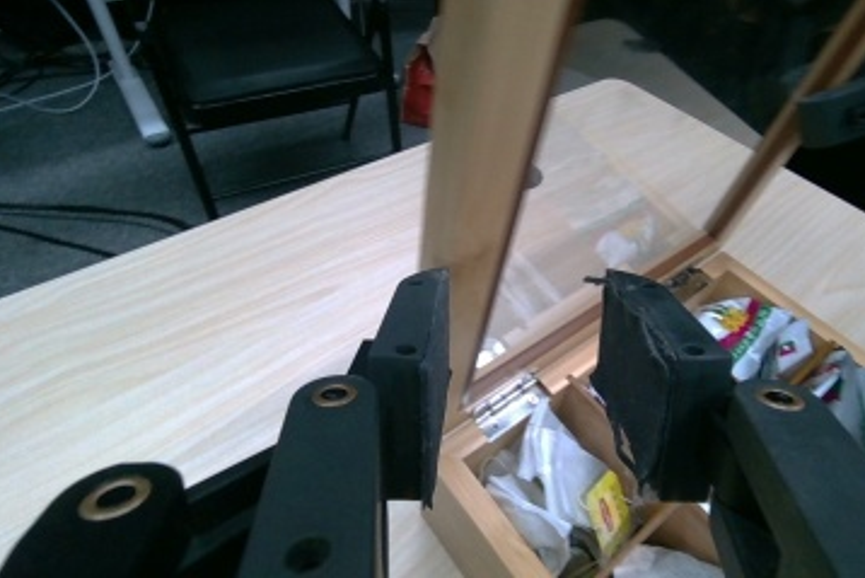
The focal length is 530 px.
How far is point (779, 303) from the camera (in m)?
0.304
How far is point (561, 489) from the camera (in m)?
0.217
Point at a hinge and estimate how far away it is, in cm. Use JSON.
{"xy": [511, 405], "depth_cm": 24.3}
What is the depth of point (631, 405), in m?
0.088
